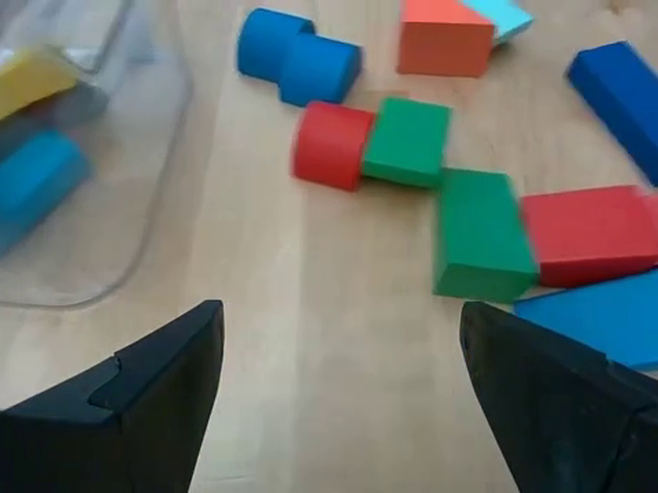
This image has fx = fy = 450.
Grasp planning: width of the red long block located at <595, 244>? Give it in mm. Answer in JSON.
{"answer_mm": 39}
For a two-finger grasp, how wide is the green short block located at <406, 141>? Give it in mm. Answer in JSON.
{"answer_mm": 29}
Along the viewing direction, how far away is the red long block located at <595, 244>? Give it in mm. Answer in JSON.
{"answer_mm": 148}
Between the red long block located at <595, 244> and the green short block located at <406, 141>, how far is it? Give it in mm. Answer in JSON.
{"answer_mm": 76}
